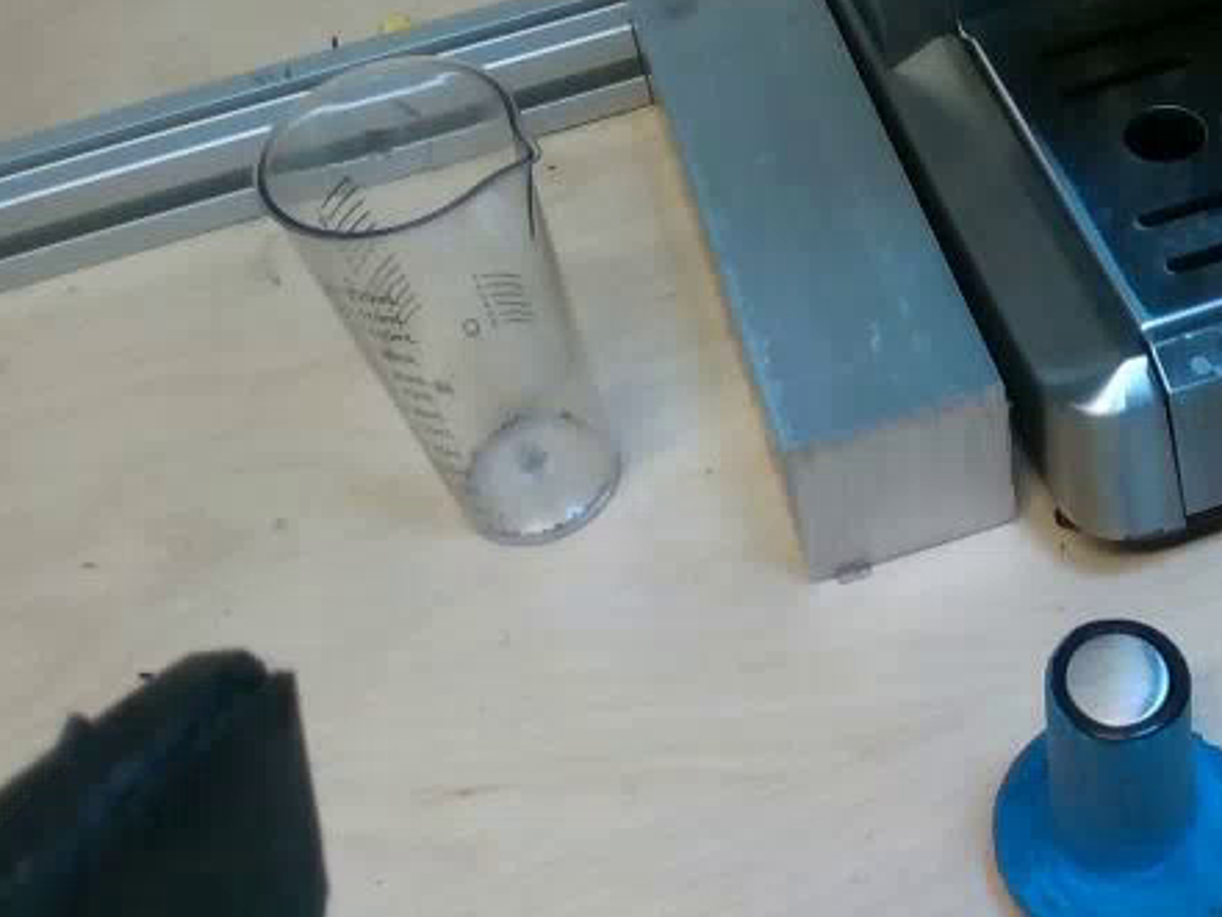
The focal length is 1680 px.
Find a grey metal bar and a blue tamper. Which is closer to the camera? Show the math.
Grey metal bar: pixel (777, 148), depth ≈ 41.4 cm
Blue tamper: pixel (1123, 799), depth ≈ 29.8 cm
Comparison: 29.8 < 41.4
Closer to the camera: blue tamper
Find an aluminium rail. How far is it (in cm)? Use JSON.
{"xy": [223, 134], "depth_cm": 48.8}
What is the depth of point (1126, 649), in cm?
29.2
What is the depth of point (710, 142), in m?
0.419
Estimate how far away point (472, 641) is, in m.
0.392
